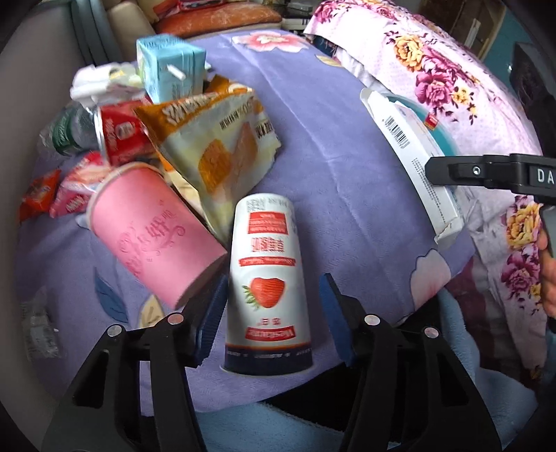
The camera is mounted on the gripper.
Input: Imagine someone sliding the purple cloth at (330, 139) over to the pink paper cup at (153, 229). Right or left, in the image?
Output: left
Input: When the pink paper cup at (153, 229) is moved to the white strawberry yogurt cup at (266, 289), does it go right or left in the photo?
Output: right
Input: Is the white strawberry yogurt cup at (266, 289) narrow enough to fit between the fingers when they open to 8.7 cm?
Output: Yes.
